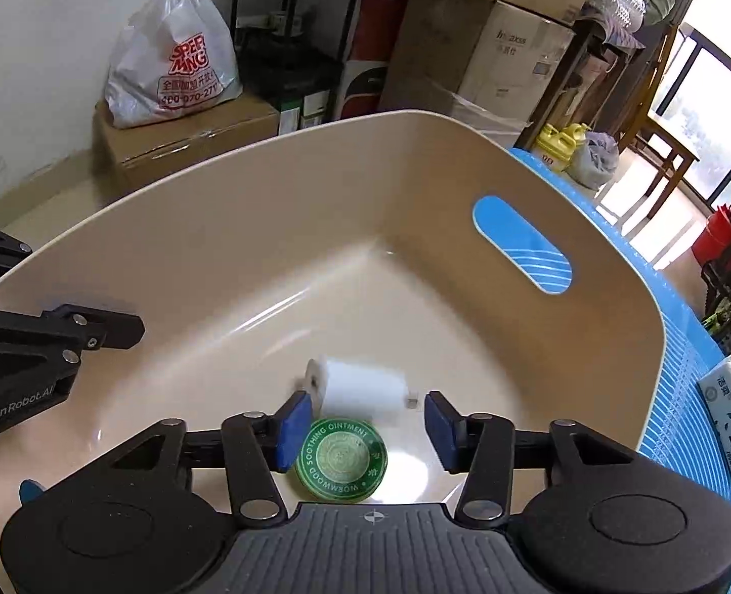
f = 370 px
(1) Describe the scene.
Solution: A black robotic gripper reaches into a beige bin holding a white cylindrical object and a small round container. Behind the bin are cardboard boxes, plastic bags and a wooden chair near a bright window. A blue striped surface is visible to the right.
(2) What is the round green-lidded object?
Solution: A tin of ointment
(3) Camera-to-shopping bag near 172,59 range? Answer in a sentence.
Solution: The image puts the shopping bag near 172,59 at a depth of 631mm.
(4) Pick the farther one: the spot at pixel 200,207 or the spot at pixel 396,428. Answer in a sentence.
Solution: Between the spot at pixel 396,428 and the spot at pixel 200,207, the one that lies farther from the camera is the spot at pixel 396,428.
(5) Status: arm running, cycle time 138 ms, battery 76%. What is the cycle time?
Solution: The cycle time is 138 ms.
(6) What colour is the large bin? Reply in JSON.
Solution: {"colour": "beige"}
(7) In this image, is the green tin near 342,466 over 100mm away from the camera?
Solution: yes
